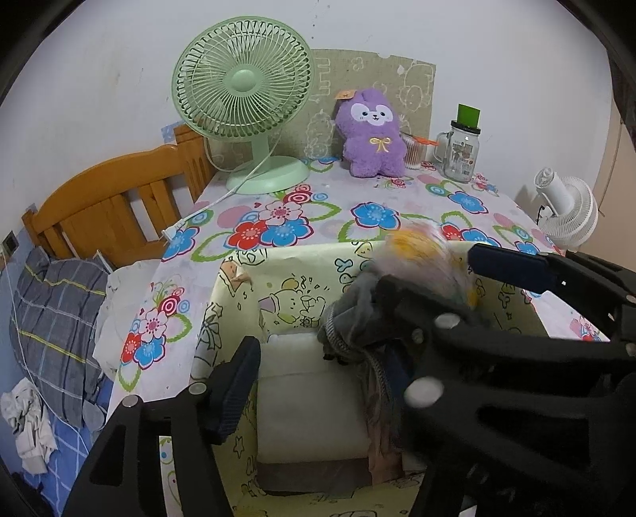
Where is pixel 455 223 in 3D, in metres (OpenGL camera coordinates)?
(0.222, 0.091, -0.353)

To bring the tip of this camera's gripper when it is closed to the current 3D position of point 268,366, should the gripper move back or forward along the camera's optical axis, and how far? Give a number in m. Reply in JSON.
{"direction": "forward", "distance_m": 0.023}

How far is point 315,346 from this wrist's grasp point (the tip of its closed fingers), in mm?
34

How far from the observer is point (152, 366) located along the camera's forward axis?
0.192m

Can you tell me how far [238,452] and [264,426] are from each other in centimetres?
2.8

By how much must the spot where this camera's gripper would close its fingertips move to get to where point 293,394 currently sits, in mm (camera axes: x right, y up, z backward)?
(-16, -37, -8)

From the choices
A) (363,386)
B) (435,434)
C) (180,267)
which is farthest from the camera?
(180,267)

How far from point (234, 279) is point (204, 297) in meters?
0.138

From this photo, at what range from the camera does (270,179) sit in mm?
426

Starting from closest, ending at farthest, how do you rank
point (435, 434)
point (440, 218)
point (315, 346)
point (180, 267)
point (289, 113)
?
point (435, 434) → point (315, 346) → point (180, 267) → point (289, 113) → point (440, 218)

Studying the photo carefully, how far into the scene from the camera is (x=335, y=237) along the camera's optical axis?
32.6 centimetres

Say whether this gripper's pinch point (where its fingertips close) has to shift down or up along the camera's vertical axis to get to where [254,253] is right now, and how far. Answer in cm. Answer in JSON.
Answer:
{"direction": "up", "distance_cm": 5.0}

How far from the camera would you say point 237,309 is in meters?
0.146

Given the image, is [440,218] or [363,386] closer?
[363,386]

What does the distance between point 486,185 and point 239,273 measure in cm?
63.1

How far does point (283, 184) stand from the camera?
0.433 m

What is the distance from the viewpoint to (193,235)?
344 millimetres

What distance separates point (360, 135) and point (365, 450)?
0.502 m

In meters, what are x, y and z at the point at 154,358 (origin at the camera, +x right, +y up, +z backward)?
(-0.170, -0.082, -0.199)

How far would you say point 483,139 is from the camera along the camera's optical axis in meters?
0.526

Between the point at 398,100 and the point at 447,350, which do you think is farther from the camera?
the point at 398,100

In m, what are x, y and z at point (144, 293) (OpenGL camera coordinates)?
(-0.325, -0.028, -0.365)

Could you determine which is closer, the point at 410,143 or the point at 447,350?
the point at 447,350

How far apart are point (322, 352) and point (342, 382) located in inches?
0.97

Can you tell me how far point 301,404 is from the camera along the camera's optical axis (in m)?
0.134

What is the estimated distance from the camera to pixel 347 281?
0.544 ft

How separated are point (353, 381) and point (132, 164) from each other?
697mm
